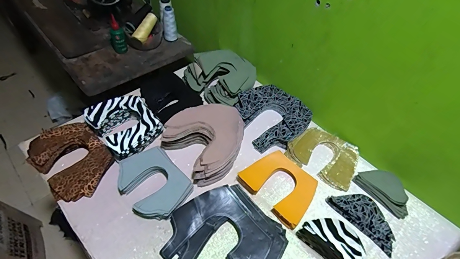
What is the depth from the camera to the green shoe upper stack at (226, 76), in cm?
76.3
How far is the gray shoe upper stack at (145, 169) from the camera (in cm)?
57.2
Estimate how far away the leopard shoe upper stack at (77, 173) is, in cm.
59.5
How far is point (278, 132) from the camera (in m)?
0.689
